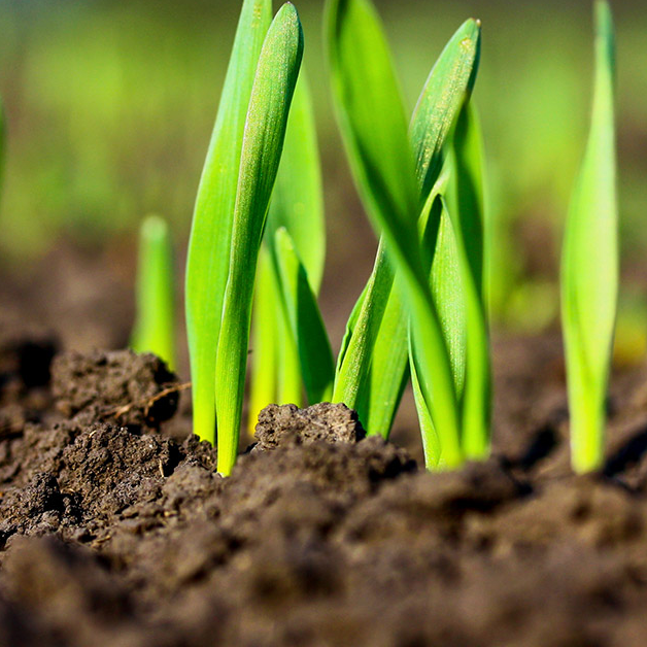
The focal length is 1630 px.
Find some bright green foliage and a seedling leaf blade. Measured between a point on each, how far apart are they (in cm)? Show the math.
Bright green foliage: pixel (397, 202), depth: about 20.8 cm
Seedling leaf blade: pixel (593, 264), depth: about 23.5 cm
Difference across the image: about 3.3 cm
Depth difference = 23.5 - 20.8 = 2.7 cm
Straight-line distance = sqrt(difference across the image^2 + depth difference^2) = sqrt(3.3^2 + 2.7^2) = 4.3 cm
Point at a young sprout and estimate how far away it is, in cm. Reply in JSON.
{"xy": [239, 208], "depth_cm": 22.6}
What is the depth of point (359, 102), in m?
0.203
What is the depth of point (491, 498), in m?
0.197
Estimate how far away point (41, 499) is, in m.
0.235
